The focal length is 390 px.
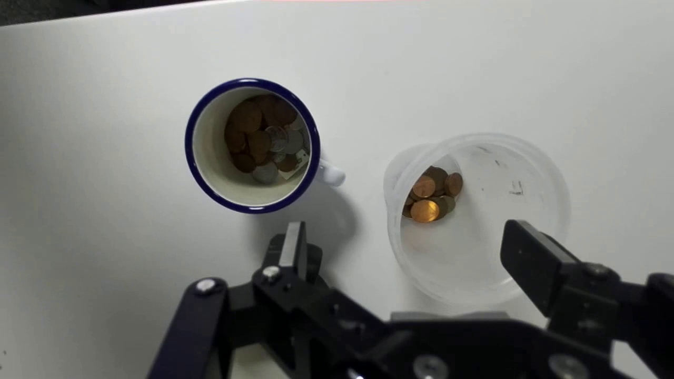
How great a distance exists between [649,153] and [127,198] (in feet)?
1.551

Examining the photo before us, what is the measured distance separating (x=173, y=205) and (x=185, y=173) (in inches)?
1.24

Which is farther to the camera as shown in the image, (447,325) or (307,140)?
(307,140)

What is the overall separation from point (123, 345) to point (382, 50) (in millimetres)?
362

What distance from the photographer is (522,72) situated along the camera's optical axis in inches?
13.03

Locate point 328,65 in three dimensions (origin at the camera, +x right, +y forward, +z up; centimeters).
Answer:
(-0.8, 32.5, 10.7)

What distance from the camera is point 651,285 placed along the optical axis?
0.114m

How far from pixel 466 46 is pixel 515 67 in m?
0.047

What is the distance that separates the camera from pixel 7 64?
0.313m

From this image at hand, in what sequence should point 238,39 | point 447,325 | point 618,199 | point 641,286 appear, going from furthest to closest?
point 618,199
point 238,39
point 641,286
point 447,325

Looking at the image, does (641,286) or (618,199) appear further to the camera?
(618,199)

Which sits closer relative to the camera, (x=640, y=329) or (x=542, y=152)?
(x=640, y=329)

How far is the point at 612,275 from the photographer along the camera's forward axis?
4.50 inches

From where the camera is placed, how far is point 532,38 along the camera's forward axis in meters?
0.325

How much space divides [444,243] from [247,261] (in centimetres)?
18.5

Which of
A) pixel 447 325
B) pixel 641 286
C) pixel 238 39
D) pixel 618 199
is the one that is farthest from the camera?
pixel 618 199

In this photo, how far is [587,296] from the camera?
0.318ft

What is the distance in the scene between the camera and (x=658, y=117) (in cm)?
34.1

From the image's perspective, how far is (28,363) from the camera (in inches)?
14.19

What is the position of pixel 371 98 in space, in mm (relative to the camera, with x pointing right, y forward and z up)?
(30, 333, 80)

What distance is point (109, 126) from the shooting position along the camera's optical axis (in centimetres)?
32.6

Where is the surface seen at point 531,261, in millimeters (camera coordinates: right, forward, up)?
(72, 141, -26)

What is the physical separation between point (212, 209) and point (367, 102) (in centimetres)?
16.8
